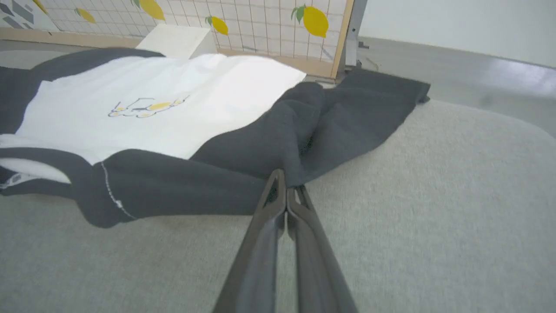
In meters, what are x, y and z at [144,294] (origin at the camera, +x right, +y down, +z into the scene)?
(-0.107, 0.112, 0.167)

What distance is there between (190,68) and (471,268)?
40.4 cm

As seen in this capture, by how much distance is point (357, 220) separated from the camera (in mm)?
193

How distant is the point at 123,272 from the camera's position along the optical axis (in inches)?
6.89

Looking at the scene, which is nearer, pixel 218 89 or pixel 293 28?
pixel 218 89

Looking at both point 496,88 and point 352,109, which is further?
point 496,88

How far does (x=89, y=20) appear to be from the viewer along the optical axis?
2.816ft

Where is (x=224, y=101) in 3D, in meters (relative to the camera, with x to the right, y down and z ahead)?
(-0.068, -0.068, 0.275)

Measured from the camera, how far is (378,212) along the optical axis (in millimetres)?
197

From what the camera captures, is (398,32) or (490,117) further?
(398,32)

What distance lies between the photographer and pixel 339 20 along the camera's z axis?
647mm

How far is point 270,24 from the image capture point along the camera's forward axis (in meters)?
0.710

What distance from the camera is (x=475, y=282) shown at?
167 mm

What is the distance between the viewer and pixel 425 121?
10.38 inches

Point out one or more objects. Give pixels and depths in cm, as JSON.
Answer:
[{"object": "white box", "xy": [178, 41], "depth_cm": 74.7}, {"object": "lemon-print grid panel", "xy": [243, 25], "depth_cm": 73.7}]

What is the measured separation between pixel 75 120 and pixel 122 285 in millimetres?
212

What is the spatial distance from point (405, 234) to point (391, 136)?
0.112 metres

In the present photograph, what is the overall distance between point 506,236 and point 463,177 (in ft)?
0.207
